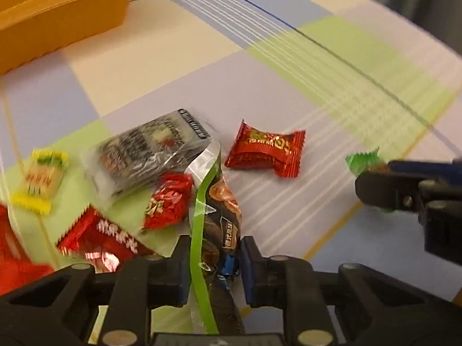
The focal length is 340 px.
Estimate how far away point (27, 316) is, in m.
0.061
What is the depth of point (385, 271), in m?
0.174
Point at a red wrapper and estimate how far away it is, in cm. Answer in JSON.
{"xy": [254, 148], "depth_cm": 20.7}
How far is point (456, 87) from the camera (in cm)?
28.6
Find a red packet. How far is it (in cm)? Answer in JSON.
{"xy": [168, 207], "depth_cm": 18.0}
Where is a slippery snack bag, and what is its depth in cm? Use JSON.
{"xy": [43, 176], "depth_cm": 19.8}
